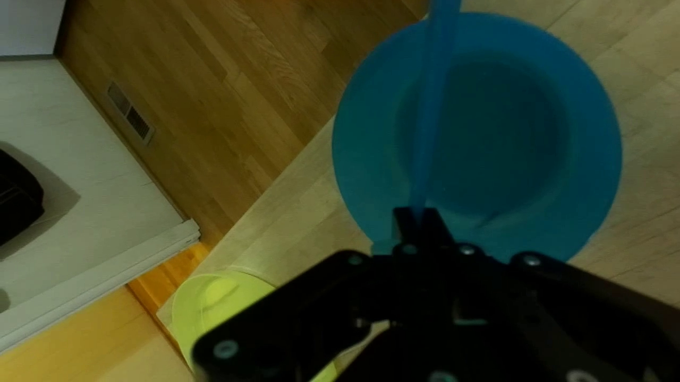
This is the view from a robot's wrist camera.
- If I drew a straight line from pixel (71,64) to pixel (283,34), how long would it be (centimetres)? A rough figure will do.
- ~130 centimeters
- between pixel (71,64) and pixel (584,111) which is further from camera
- The more distant is pixel (71,64).
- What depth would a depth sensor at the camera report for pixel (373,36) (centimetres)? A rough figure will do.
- I'd say 111 centimeters.
